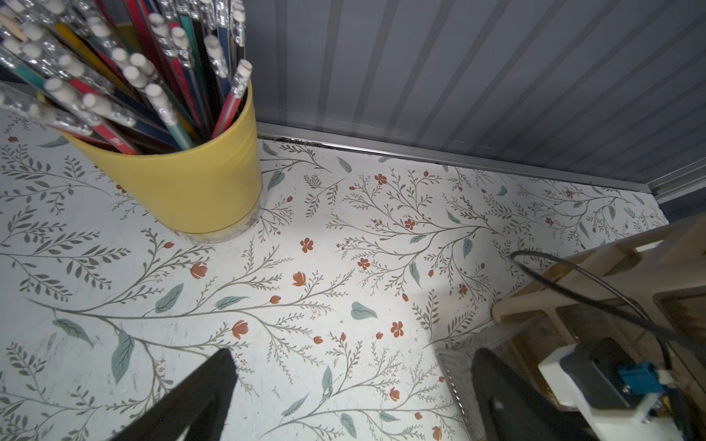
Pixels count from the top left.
### How far ahead along the tool axis is the yellow pencil cup from the TCP in centimeters? No need to be exact. Write numbers in words.
Ten centimetres.

### Please report the up or down distance, in the wrist camera image, between the gripper's pointing line and the yellow pencil cup. Use centimeters. No need to be exact. Write numbers in words.
Three centimetres up.

### Identify whether the yellow pencil cup is left or right of the gripper in the image.
Left.

